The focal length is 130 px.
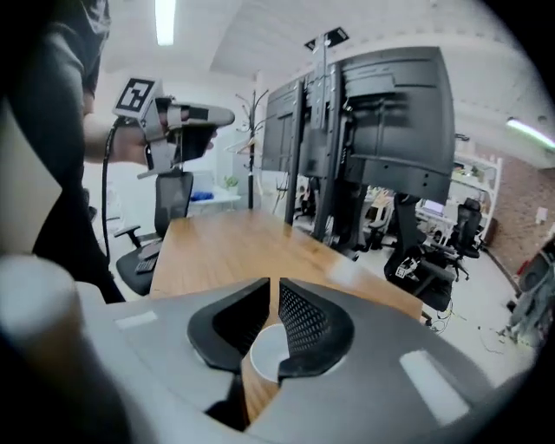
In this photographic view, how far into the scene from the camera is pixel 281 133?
0.746 m

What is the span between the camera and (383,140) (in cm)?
35.3

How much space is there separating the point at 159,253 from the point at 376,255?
6.752 feet

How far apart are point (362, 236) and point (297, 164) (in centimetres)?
74.4

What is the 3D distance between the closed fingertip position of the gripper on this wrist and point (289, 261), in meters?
0.290

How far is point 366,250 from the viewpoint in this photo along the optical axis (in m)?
0.934

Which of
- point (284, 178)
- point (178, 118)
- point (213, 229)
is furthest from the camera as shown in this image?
point (284, 178)

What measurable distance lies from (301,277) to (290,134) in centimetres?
73.5

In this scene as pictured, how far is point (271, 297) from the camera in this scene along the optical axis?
257 mm

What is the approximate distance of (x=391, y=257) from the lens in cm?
72.2

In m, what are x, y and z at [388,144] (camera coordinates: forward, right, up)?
(0.343, 0.395, 0.256)

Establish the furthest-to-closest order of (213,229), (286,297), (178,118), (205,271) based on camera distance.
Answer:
1. (213,229)
2. (205,271)
3. (178,118)
4. (286,297)

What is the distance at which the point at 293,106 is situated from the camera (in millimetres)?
549

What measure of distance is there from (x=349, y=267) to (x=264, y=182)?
1.913 m

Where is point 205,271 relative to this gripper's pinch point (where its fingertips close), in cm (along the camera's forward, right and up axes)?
(20.4, -18.7, -9.6)

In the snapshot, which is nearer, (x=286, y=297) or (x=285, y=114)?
(x=286, y=297)

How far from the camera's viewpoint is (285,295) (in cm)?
9.4

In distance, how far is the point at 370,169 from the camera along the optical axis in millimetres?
403

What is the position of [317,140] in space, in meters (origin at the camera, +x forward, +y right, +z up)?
(0.547, 0.190, 0.354)

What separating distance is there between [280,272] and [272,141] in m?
0.831

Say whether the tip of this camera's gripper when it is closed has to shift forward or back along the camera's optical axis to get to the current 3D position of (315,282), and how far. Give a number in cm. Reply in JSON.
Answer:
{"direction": "forward", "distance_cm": 19.7}

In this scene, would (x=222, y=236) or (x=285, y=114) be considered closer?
(x=222, y=236)

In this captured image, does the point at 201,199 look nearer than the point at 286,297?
No

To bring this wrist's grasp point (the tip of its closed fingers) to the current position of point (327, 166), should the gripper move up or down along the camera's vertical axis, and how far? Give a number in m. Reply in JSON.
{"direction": "up", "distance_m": 0.237}

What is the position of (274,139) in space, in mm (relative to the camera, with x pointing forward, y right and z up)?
(811, -19, 526)

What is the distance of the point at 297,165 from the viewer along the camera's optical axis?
0.583m

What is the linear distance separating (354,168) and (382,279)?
1.325 ft
